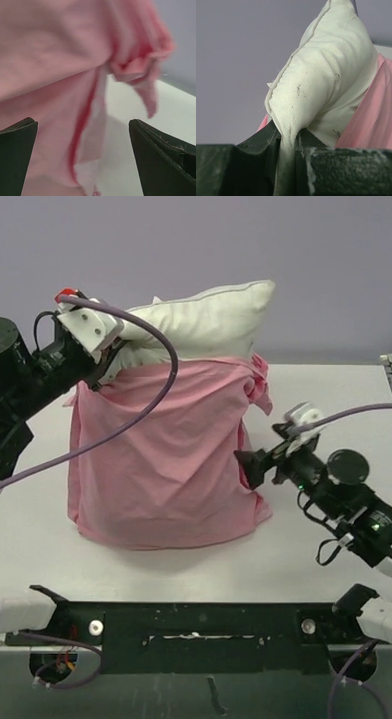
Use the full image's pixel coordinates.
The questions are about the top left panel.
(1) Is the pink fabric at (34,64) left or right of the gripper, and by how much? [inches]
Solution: Left by 1.8 inches
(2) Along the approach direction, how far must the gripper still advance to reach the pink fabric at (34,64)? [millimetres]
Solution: Approximately 47 millimetres
